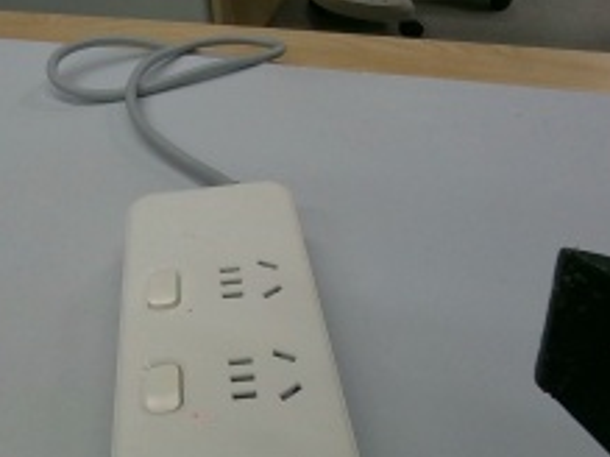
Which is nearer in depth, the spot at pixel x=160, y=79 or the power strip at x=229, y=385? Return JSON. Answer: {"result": "power strip at x=229, y=385"}
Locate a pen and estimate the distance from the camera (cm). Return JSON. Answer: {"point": null, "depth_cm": null}
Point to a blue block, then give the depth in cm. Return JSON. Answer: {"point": null, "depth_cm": null}
